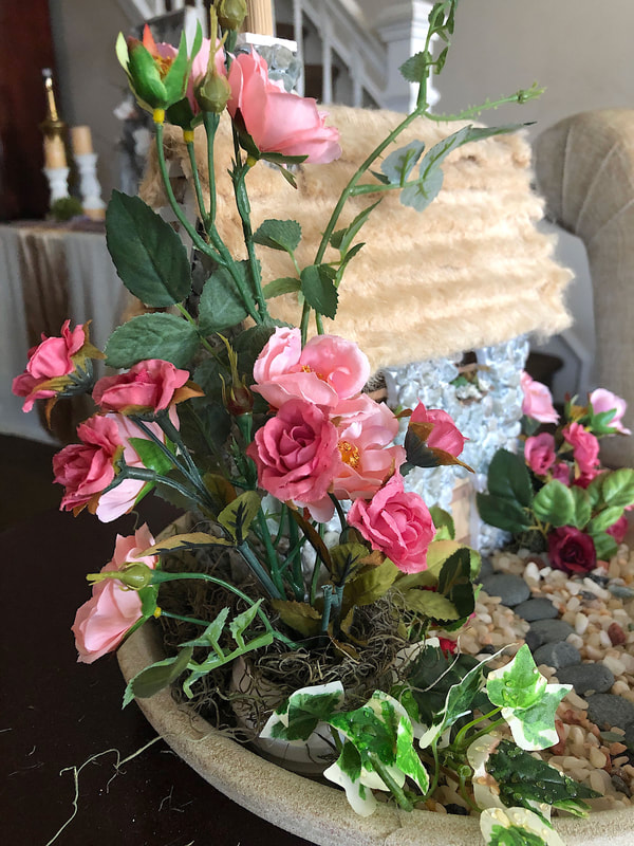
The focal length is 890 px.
farther object (the gray stone at x=588, y=678 | the green leaf at x=146, y=252):
The gray stone
the pink rose bloom at x=112, y=602 max extent:
5.3 cm
width across the variegated ivy leaf at x=526, y=701:
3.4 cm
the green leaf at x=146, y=252 max extent:
4.4 cm
foreground pick, the pink rose bloom at x=112, y=602 vs the thatched roof at x=410, y=249:
The pink rose bloom
the gray stone at x=588, y=678 size along longest axis:
2.8 cm
